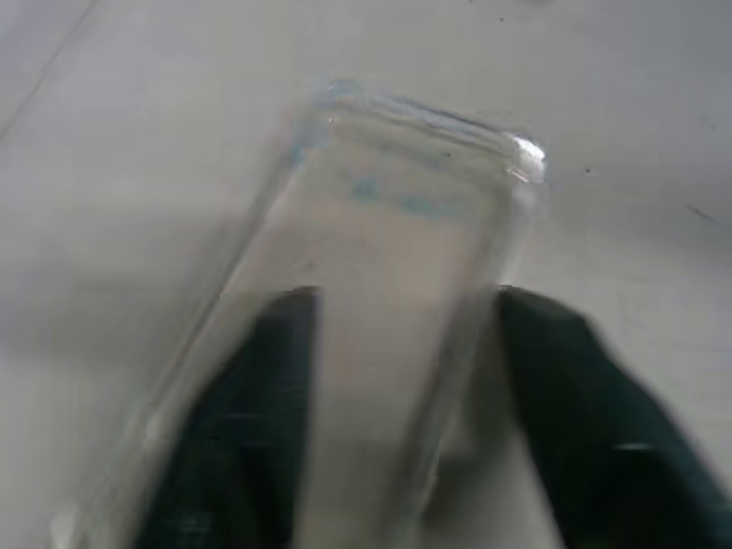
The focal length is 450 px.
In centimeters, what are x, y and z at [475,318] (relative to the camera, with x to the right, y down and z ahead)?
(2.5, 1.0, 10.3)

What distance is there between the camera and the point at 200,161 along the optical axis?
0.383ft

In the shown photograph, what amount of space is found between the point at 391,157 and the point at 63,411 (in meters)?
0.094

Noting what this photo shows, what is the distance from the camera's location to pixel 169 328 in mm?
103

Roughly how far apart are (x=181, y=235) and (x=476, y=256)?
2.78 inches

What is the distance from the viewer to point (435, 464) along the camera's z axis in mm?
88

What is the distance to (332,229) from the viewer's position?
11.0 cm

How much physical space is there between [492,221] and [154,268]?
81 mm

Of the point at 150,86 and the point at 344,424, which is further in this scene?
the point at 150,86

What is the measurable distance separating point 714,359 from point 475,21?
0.350ft

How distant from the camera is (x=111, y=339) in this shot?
0.329 feet

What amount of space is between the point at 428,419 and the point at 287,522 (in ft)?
0.117

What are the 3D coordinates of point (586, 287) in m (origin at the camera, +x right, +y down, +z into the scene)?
(0.050, 0.003, 0.102)

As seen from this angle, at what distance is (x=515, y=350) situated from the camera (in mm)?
90

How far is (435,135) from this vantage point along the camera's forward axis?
0.379 ft

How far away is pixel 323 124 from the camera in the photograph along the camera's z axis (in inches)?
4.65

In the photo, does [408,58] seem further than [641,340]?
Yes

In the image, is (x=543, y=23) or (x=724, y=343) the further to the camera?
(x=543, y=23)

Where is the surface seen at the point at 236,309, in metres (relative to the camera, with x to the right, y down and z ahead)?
(-0.031, 0.008, 0.107)

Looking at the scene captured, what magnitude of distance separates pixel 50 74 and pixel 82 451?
105 mm

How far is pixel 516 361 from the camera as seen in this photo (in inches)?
3.50
